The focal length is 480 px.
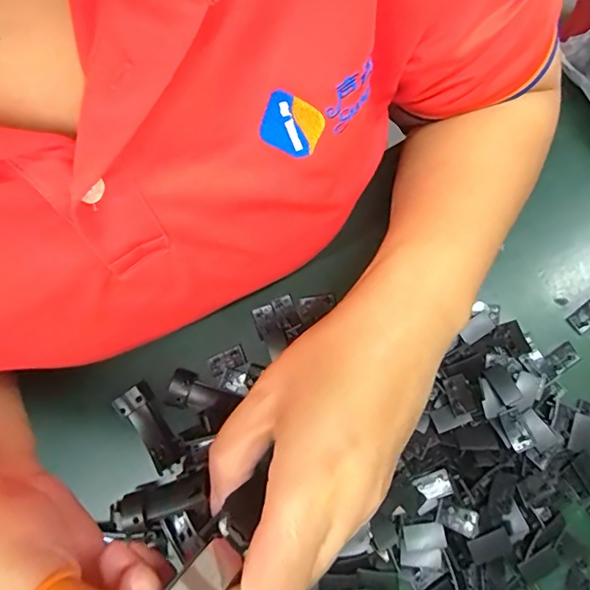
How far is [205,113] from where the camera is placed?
0.186m

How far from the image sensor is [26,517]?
190 mm

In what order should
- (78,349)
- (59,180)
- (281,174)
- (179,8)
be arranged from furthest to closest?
(78,349), (281,174), (59,180), (179,8)

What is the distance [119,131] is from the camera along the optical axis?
169mm

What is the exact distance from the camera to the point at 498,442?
31.4 cm

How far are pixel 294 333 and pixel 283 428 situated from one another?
0.166 m

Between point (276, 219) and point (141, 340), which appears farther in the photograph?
point (141, 340)

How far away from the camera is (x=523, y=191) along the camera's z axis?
0.843ft

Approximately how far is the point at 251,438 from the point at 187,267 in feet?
0.281

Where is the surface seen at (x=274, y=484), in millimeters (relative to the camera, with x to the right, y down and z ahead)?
(-7, 67, 180)

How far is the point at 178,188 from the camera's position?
208 mm

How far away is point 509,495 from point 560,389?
0.081 metres

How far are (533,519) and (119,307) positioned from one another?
0.915 ft

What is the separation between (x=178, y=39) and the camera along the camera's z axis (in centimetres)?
14.8

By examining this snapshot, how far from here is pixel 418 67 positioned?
8.31 inches

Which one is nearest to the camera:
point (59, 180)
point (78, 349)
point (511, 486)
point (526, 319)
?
point (59, 180)

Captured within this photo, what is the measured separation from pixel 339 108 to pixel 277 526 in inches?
6.08

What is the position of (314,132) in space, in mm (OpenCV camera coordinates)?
(8, -68, 193)

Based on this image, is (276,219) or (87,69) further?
(276,219)

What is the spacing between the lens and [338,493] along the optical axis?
17.6 cm

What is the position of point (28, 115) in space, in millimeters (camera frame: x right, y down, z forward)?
(-98, -67, 179)

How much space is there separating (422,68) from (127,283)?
17.0cm

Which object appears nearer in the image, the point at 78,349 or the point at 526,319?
the point at 78,349
